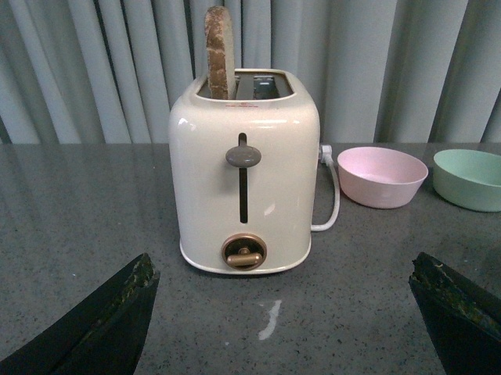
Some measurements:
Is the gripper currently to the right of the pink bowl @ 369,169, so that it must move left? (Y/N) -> N.
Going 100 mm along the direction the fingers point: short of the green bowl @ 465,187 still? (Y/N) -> Y.
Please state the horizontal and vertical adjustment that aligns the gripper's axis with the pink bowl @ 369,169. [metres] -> 0.178 right, 0.143 down
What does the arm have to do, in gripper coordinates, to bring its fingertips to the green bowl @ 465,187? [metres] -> 0.265 right, 0.122 down, 0.266 forward
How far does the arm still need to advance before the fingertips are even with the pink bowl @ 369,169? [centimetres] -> 36.0
